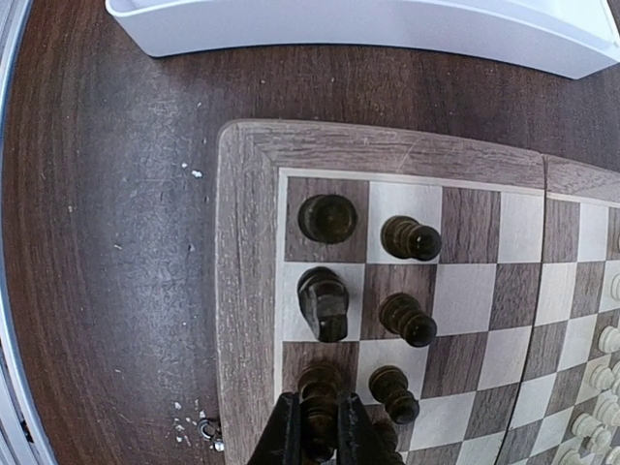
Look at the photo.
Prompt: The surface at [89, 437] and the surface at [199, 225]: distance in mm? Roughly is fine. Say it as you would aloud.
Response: One hundred fifty millimetres.

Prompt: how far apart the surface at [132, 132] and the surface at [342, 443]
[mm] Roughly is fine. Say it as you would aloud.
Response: One hundred forty-eight millimetres.

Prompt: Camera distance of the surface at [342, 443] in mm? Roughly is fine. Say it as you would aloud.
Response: Sixty-six millimetres.

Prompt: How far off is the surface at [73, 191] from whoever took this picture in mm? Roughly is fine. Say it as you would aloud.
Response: One hundred thirty millimetres.

